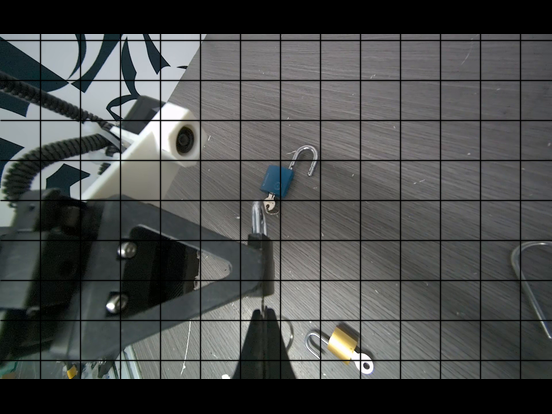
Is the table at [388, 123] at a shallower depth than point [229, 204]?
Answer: yes
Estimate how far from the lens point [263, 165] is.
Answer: around 28.4 cm
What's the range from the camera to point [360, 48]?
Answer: around 26.0 cm
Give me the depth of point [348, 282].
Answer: around 18.8 cm
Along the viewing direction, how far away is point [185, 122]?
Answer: around 13.0 cm
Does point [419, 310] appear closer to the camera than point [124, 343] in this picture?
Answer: no
